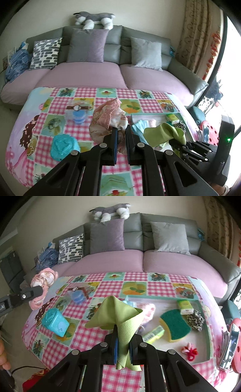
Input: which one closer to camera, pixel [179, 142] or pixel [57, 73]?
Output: Pixel [179, 142].
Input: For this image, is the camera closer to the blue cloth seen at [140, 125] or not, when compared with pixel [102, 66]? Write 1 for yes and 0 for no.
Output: 1
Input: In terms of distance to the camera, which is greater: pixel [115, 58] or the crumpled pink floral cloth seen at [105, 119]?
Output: Pixel [115, 58].
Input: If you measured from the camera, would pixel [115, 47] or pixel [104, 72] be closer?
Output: Pixel [104, 72].
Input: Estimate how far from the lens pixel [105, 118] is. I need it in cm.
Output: 11.9 centimeters.
